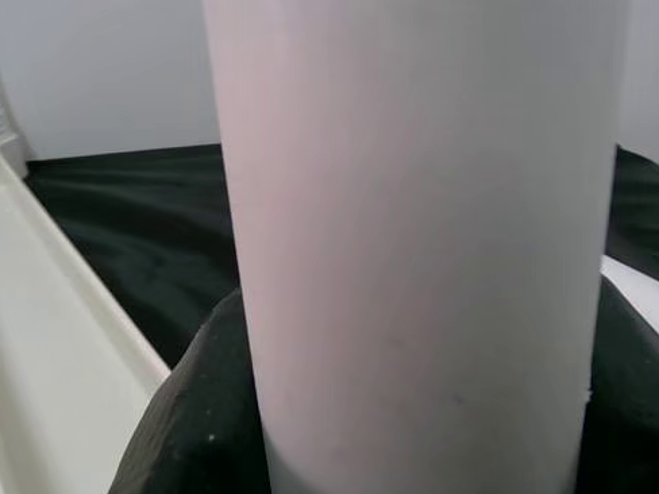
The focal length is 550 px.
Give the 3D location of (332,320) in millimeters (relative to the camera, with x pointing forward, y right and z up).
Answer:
(51, 0, -7)

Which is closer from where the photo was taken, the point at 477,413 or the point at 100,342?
the point at 477,413

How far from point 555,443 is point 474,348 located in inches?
0.58

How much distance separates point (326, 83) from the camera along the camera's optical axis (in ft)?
0.154

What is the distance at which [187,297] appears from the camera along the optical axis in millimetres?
274

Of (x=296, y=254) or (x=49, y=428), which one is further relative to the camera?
(x=49, y=428)

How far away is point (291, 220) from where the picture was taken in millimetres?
51

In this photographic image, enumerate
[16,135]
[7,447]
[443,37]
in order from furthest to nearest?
[16,135] → [7,447] → [443,37]

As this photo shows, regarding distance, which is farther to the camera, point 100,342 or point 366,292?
point 100,342

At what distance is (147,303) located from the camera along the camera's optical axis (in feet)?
0.893

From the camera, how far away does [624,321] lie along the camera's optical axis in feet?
0.212

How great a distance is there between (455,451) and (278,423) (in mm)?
18

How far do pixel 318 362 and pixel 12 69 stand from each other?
1.494 feet

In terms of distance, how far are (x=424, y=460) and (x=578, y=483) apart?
0.020 m

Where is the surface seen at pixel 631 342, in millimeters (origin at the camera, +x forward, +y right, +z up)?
(62, 35, -11)

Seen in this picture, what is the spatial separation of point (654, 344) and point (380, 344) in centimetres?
3.5

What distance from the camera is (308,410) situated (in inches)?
2.14

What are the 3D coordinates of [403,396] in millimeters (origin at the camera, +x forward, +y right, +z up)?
(52, 7, -14)

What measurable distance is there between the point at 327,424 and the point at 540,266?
25 mm

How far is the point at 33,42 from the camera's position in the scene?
0.407 meters

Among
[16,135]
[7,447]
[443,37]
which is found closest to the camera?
[443,37]

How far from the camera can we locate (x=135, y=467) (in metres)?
0.058

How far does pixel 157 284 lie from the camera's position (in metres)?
0.287
